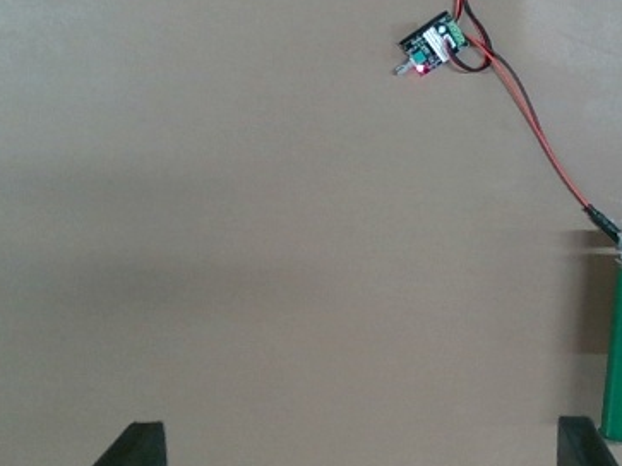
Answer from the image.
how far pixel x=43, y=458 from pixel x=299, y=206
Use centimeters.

About 33.7 cm

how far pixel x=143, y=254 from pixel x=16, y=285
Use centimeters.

About 11.7 cm

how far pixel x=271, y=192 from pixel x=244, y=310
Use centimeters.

About 11.1 cm

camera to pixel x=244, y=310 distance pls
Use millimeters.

About 622 mm

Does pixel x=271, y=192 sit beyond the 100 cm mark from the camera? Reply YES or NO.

NO

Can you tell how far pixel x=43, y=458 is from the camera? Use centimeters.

About 67.0 cm

